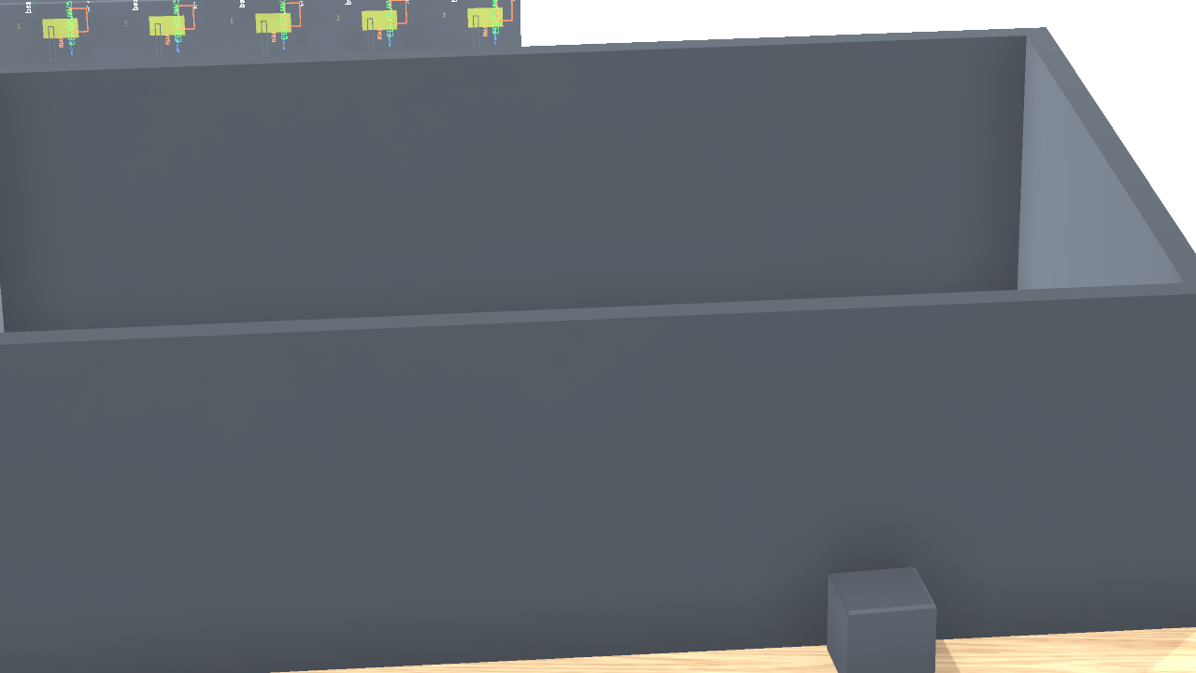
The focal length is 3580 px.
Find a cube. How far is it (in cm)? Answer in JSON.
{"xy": [881, 622], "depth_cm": 162.2}
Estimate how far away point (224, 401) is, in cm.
160.4
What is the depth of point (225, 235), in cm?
198.4
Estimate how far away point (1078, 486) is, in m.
1.656
